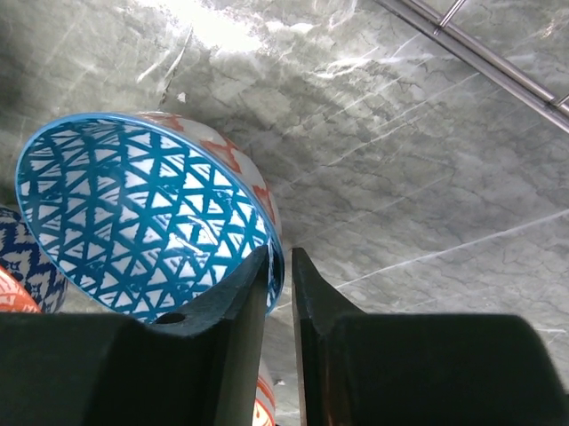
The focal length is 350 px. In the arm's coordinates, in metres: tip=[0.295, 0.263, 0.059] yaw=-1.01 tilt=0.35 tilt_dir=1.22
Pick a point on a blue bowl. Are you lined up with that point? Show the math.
Blue bowl: at (134, 214)
Spot straight below the gripper: (301, 198)
Gap right in the image ≈ -0.083 m
Gap up in the image ≈ -0.004 m
Image right, in the arm's axes = (cos(yaw), sin(yaw)) = (cos(-1.01), sin(-1.01)) = (0.532, -0.847)
Image up, in the arm's axes = (-sin(yaw), cos(yaw)) = (0.847, 0.532)
Move = gap right × image right + gap up × image up = -0.083 × (0.532, -0.847) + (-0.004) × (0.847, 0.532) = (-0.048, 0.068) m
Target = tip + move = (0.295, 0.263) + (-0.048, 0.068) = (0.247, 0.331) m
Length of the move = √((-0.048)² + 0.068²) = 0.083 m
Lined up (within 0.02 m)? 0.083 ≥ 0.02, so no
